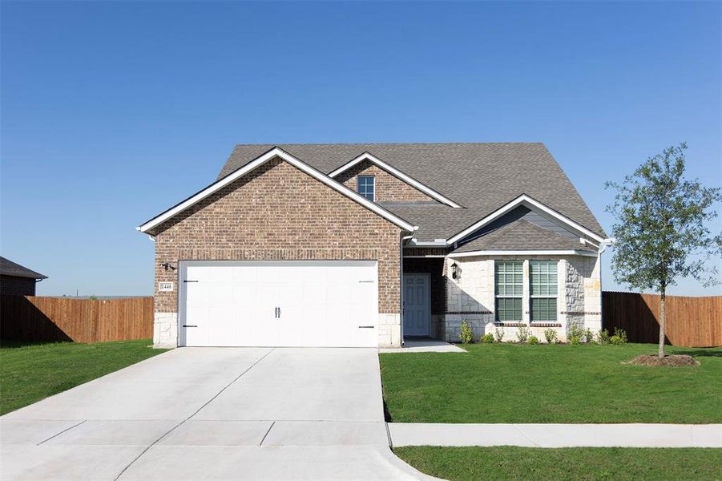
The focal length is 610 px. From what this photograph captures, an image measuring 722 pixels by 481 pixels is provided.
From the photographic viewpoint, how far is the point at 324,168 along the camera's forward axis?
2733 cm

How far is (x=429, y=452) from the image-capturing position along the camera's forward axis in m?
8.03

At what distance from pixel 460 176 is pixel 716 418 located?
712 inches

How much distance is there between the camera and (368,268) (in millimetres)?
18578

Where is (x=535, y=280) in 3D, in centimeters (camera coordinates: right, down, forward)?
(580, 134, 2039)

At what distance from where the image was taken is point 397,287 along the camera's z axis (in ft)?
60.3

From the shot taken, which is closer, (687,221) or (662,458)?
(662,458)

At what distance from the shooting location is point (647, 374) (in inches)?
553

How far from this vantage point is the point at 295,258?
60.6ft

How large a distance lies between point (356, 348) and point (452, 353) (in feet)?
9.64

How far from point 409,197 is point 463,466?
18.2m

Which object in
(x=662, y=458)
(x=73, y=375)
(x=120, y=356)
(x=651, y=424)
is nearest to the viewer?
(x=662, y=458)

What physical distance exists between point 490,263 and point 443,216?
3925 mm

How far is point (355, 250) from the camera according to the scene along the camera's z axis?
18438 mm

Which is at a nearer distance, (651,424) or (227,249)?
(651,424)

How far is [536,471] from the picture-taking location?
23.8 feet

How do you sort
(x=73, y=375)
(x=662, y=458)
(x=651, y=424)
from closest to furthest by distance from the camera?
1. (x=662, y=458)
2. (x=651, y=424)
3. (x=73, y=375)

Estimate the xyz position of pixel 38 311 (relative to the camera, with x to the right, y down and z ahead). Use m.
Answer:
(-13.41, 2.95, 25.52)

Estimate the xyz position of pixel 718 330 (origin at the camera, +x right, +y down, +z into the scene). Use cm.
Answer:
(1413, 356, 2428)

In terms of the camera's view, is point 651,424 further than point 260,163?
No

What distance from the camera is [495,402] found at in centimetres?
1126

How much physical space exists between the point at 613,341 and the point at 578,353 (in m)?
4.00

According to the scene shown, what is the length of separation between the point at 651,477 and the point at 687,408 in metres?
4.45
